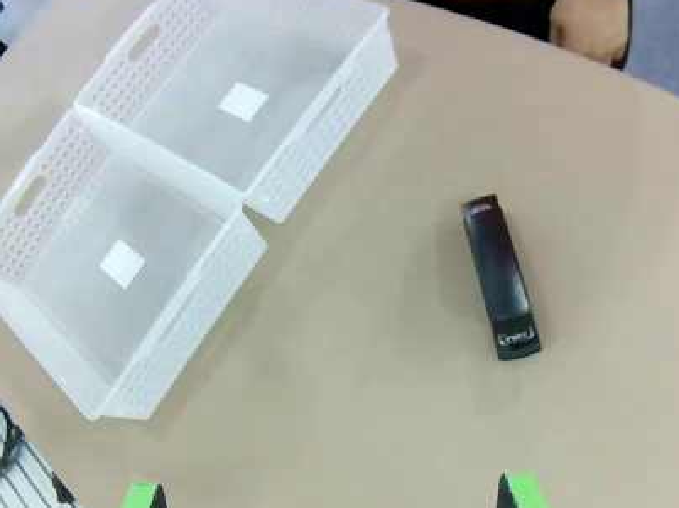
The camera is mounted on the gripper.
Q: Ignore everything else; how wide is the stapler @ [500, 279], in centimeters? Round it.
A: Approximately 3 centimeters
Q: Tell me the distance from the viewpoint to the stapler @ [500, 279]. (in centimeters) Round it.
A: Approximately 41 centimeters
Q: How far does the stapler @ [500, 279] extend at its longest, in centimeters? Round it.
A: Approximately 12 centimeters
